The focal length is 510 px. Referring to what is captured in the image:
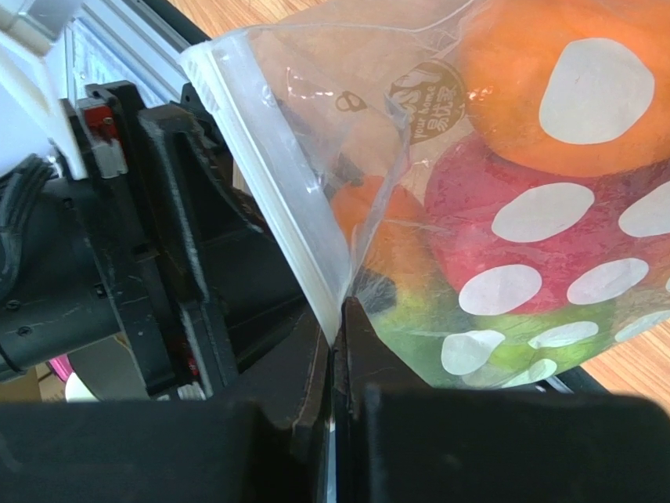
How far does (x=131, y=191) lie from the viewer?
5.91 inches

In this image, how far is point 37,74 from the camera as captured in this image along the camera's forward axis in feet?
0.415

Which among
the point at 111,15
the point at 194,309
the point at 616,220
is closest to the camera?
the point at 194,309

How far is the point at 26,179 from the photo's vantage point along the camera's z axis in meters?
0.150

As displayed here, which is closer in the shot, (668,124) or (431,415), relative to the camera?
(431,415)

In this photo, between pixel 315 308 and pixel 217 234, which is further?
pixel 217 234

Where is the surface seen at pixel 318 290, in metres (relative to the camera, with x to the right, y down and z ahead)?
(-0.004, 0.009, 0.125)

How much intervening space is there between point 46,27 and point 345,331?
10.6 centimetres

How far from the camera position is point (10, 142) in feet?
2.095

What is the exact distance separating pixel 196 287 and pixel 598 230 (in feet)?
0.438

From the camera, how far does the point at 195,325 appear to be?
0.488 feet

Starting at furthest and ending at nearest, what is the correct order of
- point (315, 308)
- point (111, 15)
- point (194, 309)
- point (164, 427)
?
point (111, 15)
point (194, 309)
point (315, 308)
point (164, 427)

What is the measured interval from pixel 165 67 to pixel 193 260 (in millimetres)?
414

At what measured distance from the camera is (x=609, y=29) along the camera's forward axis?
0.496ft

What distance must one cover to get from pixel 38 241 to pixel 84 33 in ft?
1.691

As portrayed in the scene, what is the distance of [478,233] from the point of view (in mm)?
165

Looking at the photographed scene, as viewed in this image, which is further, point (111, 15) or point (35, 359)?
point (111, 15)

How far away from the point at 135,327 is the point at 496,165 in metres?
0.123

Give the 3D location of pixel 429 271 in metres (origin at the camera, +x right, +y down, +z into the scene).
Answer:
(0.031, 0.006, 0.165)

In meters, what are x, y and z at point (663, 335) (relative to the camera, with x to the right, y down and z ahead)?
(0.198, 0.051, 0.303)

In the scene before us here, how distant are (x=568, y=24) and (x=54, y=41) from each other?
146 millimetres

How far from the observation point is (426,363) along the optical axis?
0.177 metres

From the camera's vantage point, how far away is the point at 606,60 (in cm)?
15.1
